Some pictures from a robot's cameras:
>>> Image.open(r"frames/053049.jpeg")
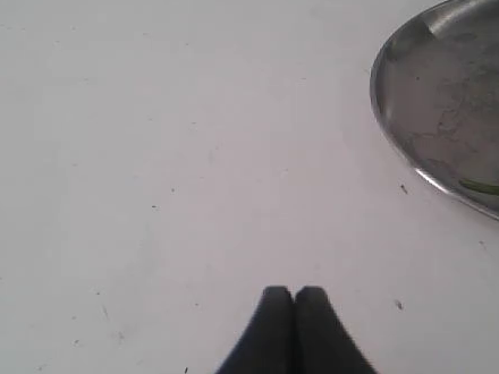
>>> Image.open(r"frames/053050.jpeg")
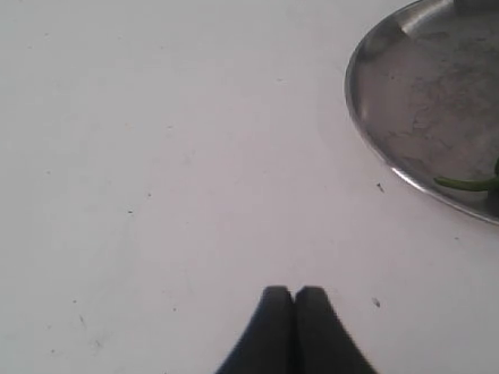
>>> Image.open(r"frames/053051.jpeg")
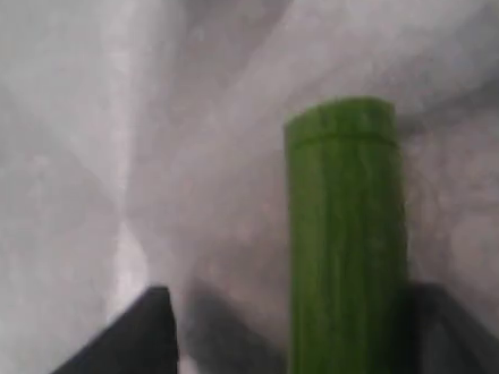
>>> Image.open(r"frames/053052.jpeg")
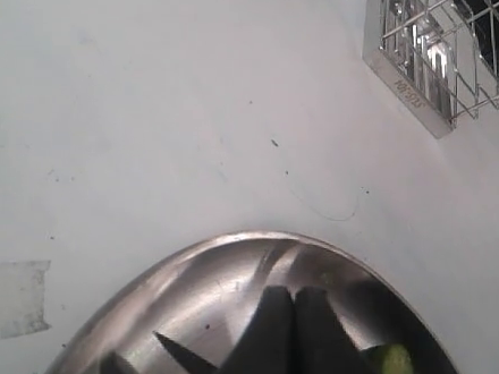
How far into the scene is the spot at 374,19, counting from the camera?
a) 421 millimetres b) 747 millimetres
a

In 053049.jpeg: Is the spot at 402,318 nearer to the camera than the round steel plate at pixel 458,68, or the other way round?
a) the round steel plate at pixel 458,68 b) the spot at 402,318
b

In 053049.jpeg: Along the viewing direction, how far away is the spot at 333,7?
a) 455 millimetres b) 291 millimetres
a

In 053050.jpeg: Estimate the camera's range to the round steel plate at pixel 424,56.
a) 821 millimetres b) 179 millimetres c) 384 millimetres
c

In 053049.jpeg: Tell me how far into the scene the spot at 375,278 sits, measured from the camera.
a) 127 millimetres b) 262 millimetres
b

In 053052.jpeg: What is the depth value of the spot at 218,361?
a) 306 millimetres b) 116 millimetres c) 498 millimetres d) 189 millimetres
d

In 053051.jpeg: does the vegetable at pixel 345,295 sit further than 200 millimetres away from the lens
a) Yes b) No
b

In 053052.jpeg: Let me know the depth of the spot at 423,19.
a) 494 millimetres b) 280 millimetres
a

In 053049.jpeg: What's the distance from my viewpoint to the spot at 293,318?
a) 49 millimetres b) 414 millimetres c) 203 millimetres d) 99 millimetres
d

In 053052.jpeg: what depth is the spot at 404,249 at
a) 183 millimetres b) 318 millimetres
b

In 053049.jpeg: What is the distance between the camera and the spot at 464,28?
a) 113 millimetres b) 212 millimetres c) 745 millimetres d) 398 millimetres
d

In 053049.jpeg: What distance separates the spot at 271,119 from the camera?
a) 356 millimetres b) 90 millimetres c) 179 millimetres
a

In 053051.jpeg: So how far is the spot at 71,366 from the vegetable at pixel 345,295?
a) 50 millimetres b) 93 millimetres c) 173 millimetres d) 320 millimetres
a

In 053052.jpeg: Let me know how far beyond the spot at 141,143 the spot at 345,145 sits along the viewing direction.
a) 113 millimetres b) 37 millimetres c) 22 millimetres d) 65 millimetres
a

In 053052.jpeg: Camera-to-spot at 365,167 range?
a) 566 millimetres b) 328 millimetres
b

